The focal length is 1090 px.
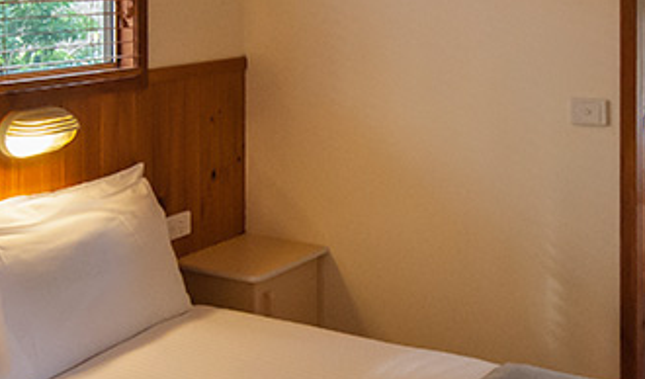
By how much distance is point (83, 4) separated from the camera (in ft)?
11.1

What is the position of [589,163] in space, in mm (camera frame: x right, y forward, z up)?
(803, 3247, 84)

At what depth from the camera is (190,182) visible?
3.72m

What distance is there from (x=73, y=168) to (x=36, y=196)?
0.24m

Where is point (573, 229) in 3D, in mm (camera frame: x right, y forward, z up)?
(770, 3303, -120)

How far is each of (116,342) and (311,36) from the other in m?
1.34

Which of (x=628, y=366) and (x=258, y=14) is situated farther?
(x=258, y=14)

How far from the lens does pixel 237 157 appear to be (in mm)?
3929

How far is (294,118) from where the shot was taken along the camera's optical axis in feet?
12.6

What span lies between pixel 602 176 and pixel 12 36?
1.71m

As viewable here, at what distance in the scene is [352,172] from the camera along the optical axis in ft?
12.3

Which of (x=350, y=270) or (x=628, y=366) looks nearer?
(x=628, y=366)

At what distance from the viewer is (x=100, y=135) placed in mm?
3393

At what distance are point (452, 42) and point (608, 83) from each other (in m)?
0.54

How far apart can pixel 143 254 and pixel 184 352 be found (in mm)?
354

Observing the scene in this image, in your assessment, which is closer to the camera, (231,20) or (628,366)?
(628,366)

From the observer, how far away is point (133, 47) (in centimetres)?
349

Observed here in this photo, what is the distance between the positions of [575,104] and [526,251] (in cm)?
50

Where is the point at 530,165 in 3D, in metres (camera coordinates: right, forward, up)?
(0.65, 3.37, 0.08)

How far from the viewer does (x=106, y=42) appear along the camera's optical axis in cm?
346

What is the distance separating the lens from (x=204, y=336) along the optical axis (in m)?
2.96
